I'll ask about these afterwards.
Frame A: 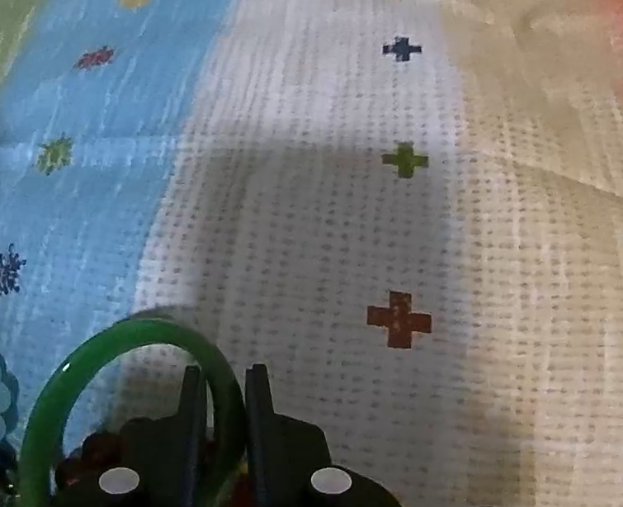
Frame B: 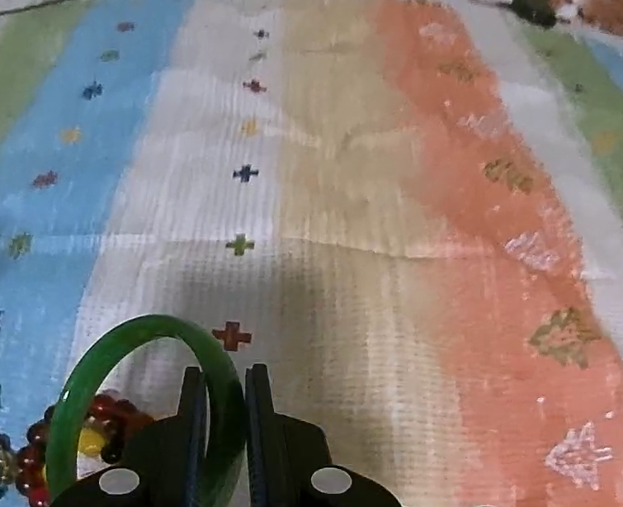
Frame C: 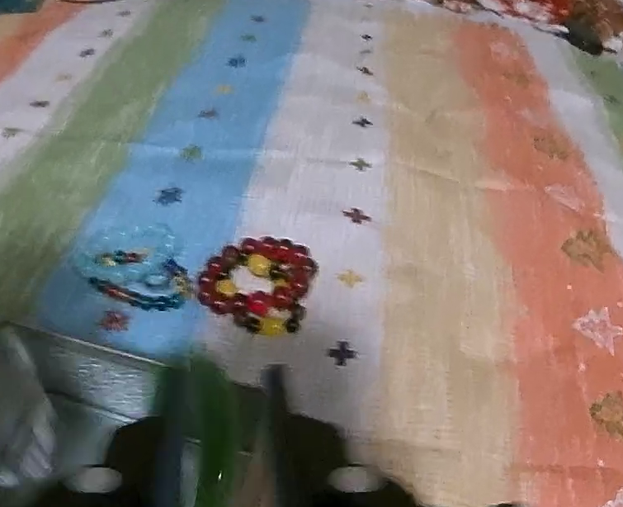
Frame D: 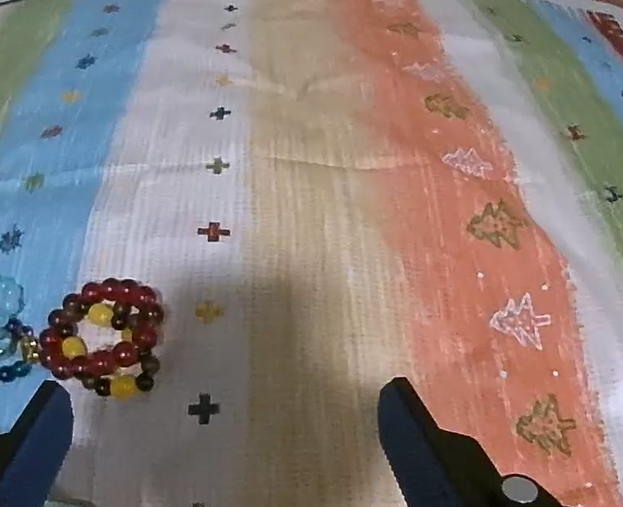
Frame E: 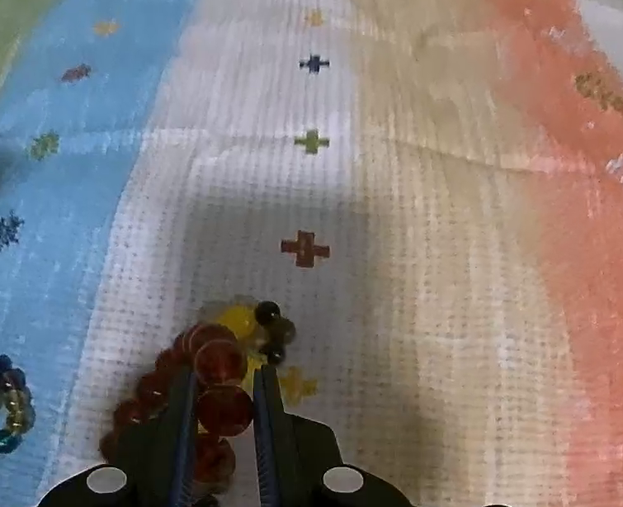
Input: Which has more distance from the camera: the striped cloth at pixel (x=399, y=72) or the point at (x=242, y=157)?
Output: striped cloth at pixel (x=399, y=72)
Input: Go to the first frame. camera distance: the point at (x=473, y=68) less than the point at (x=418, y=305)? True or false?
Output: false
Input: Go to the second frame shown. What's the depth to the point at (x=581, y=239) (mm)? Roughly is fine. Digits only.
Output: 326
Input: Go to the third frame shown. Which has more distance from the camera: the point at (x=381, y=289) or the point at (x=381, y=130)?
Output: point at (x=381, y=130)
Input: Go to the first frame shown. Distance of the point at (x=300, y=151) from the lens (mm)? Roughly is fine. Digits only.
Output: 182
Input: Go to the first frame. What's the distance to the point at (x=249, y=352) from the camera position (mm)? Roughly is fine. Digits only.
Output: 149
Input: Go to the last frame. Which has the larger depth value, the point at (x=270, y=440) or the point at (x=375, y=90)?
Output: point at (x=375, y=90)
